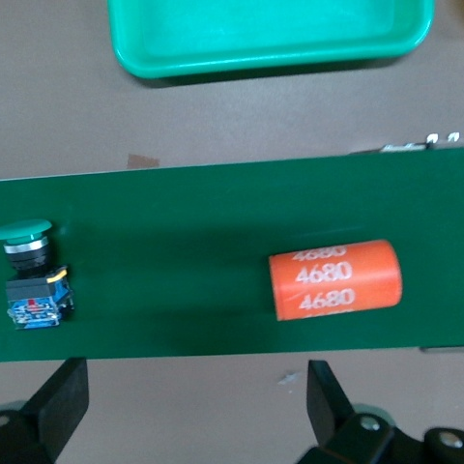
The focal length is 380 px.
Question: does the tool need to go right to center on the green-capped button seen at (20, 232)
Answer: No.

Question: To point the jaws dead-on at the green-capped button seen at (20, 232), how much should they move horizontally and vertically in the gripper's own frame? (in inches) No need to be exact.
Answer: Left by 5in and up by 2in.

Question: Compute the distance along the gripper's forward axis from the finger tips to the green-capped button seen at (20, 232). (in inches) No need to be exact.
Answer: 4in.

